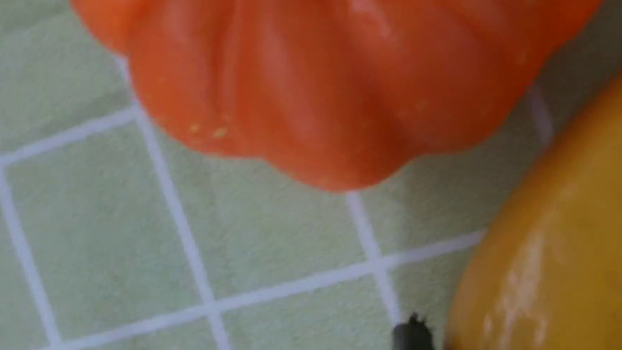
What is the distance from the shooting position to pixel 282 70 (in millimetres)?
103

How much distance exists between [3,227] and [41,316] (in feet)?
0.078

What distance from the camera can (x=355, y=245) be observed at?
0.457 feet

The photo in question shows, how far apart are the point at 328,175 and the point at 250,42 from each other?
1.00 inches

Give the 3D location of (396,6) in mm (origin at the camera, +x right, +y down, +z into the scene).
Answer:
(13, -25, 100)

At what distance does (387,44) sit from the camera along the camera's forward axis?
0.101 metres

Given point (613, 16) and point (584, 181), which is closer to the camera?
point (584, 181)

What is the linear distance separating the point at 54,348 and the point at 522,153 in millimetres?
116

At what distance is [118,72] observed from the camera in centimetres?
15.0

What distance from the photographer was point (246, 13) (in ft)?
0.343

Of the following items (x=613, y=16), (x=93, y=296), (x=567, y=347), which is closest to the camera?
(x=567, y=347)

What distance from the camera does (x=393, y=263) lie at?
13.7cm

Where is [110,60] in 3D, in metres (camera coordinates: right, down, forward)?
(-0.047, -0.027, 0.151)

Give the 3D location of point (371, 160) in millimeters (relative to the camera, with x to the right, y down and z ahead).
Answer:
(10, -2, 109)

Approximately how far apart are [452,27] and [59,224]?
0.336 feet

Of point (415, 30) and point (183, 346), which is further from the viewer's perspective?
point (183, 346)

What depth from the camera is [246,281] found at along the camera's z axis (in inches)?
5.65

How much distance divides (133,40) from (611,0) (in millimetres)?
91

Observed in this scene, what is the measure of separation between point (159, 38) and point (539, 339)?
75 mm

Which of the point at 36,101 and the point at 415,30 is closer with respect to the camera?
the point at 415,30

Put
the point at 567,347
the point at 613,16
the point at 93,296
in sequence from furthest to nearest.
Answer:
the point at 93,296 > the point at 613,16 > the point at 567,347

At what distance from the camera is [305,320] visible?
141 millimetres

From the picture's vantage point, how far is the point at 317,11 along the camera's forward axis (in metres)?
0.102
